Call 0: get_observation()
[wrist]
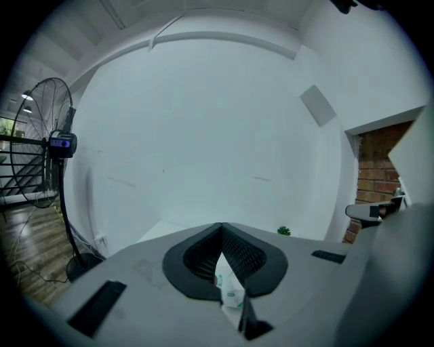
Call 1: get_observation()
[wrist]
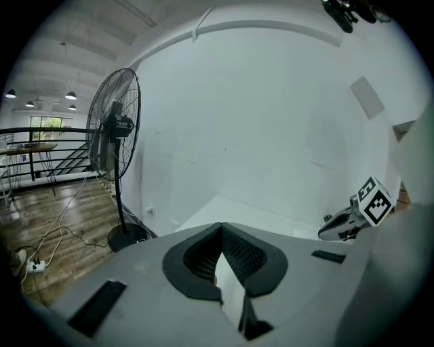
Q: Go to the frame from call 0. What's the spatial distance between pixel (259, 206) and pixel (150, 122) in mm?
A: About 693 millimetres
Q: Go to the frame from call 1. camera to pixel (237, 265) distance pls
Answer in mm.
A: About 74 millimetres
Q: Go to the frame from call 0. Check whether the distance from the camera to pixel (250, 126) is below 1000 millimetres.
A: Yes
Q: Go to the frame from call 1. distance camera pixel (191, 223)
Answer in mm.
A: About 297 millimetres
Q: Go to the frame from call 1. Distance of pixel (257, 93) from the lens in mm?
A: About 438 millimetres
